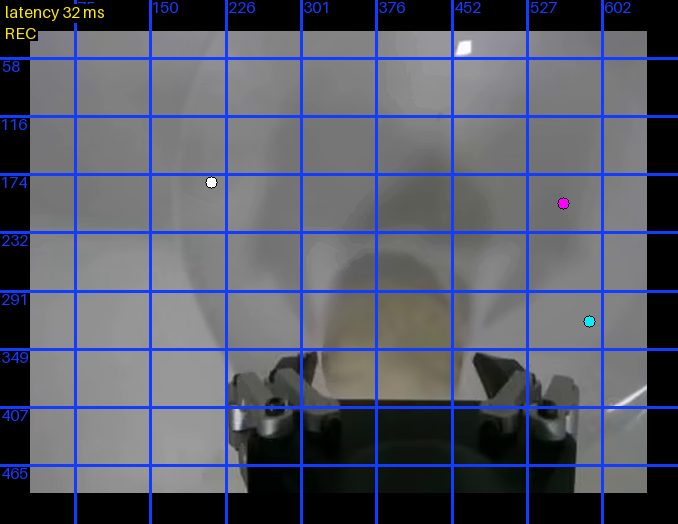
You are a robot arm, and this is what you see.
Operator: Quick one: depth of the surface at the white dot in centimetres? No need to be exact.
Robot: 24 centimeters
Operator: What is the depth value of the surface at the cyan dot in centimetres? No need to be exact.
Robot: 25 centimeters
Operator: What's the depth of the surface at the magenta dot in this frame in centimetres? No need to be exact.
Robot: 24 centimeters
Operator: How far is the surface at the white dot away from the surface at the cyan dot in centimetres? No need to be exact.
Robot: 24 centimeters
